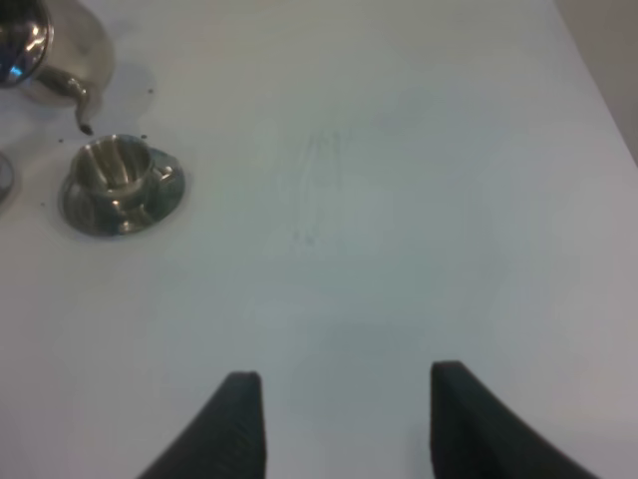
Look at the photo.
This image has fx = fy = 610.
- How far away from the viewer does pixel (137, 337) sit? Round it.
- 42 centimetres
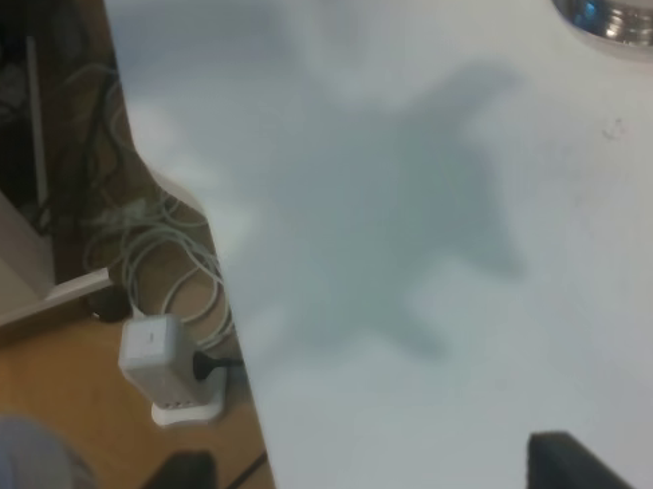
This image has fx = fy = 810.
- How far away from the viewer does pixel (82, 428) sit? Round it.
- 121 centimetres
